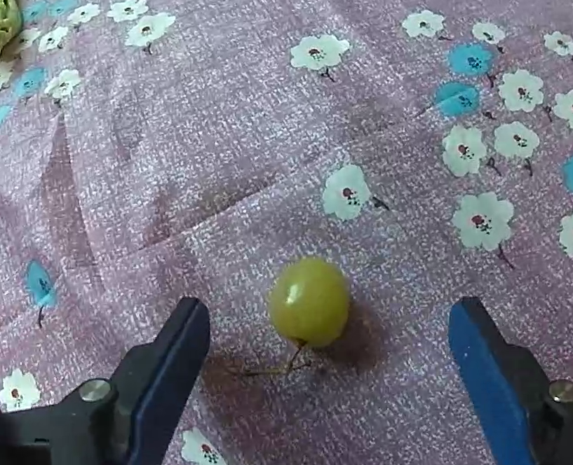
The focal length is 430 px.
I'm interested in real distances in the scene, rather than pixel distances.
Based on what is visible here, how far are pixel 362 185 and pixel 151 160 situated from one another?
0.08 meters

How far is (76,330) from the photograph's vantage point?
0.14 meters

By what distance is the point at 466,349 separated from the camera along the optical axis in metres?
0.10

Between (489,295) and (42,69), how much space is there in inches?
9.41

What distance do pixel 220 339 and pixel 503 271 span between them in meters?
0.10

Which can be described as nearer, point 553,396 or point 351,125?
point 553,396

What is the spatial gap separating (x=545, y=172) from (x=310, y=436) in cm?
13.0

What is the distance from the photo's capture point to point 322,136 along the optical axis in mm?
161

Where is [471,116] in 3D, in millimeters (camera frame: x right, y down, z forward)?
(74, -46, 158)

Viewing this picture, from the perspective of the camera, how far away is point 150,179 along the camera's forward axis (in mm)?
163

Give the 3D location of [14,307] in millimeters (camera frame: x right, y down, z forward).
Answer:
(-110, 33, 148)

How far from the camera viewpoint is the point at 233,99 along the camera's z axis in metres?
0.17

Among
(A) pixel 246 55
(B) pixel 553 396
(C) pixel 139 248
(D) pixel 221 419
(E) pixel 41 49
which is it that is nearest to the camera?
(B) pixel 553 396

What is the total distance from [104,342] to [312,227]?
8.4 cm

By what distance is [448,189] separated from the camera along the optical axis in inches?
5.83

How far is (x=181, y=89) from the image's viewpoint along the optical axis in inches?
7.05

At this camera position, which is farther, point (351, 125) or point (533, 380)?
point (351, 125)

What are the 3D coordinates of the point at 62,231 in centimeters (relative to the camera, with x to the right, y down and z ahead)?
(-9.0, 0.1, 15.7)

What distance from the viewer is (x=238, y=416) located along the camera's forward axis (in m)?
0.13

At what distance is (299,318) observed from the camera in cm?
12.3

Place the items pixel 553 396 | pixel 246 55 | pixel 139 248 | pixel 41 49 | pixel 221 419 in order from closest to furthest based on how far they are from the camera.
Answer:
pixel 553 396 → pixel 221 419 → pixel 139 248 → pixel 246 55 → pixel 41 49

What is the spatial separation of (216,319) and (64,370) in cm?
6.2

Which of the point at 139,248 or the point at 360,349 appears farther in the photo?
the point at 139,248
